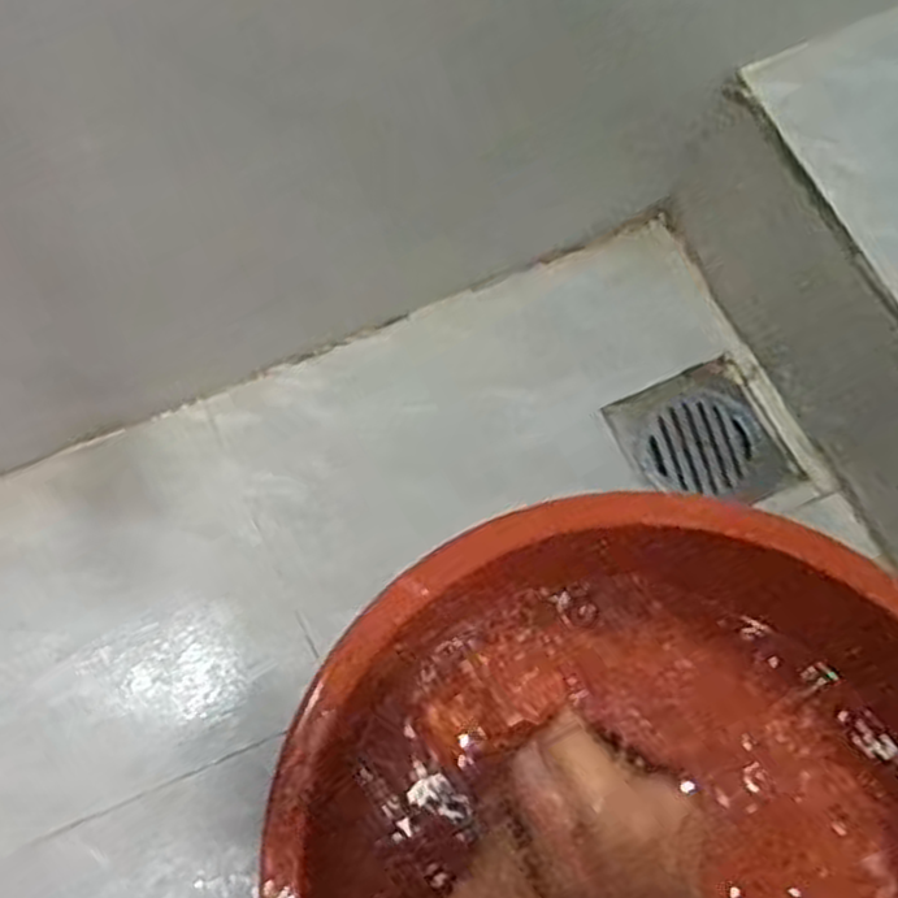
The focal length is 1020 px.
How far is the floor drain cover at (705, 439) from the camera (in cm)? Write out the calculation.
Opposite edges: (666, 379), (751, 505)
Real span ≈ 10.3 cm
Span in pixels = √((751 − 666)² + (505 − 379)²) = 152 px
Distance = focal length × real span ÷ span in pixels = 1020 × 10.3 ÷ 152 = 69.1 cm
